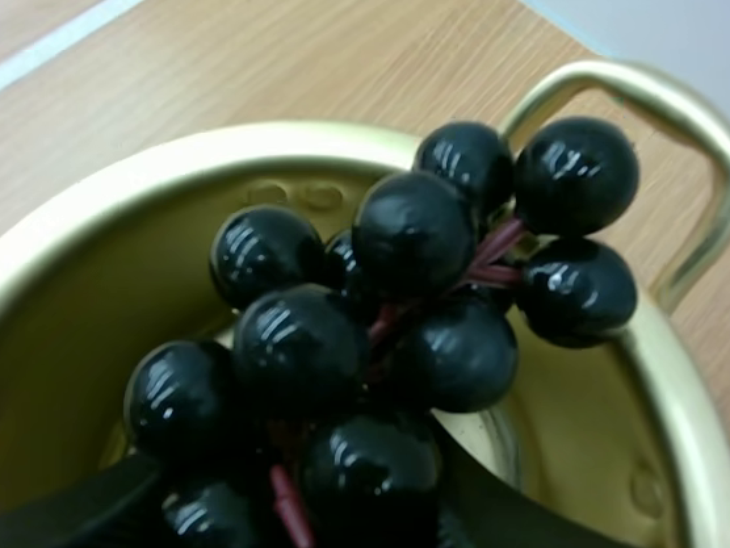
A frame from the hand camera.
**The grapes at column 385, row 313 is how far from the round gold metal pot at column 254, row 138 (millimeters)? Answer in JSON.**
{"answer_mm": 53}

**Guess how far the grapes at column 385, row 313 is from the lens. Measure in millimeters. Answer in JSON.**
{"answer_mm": 94}

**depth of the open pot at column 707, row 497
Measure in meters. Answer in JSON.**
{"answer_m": 0.086}

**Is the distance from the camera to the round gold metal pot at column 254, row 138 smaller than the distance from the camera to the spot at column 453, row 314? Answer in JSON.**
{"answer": false}

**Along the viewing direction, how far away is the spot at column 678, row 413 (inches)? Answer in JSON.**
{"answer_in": 3.6}

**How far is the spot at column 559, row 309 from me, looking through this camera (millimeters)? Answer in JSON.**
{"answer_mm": 90}

